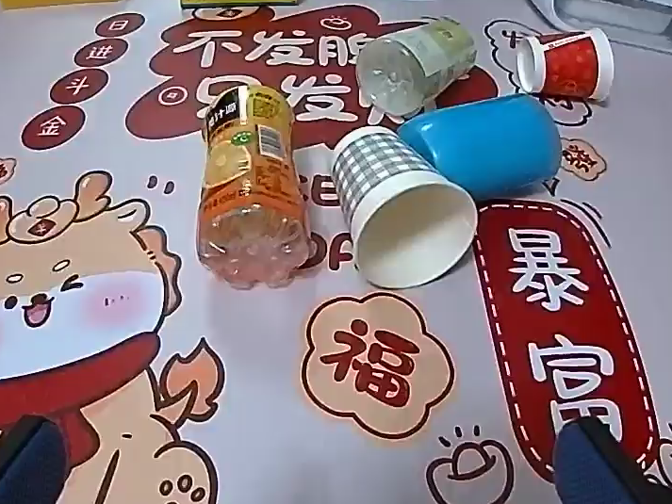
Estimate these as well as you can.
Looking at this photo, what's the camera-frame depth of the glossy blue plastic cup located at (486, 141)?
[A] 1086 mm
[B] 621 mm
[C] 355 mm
C
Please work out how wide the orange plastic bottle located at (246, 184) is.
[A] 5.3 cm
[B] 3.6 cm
A
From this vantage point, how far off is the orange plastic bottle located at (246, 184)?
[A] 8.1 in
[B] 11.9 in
B
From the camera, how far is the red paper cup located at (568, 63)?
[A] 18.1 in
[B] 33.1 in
A
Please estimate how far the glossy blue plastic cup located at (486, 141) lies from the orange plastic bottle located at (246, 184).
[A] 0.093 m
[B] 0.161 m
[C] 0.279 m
B
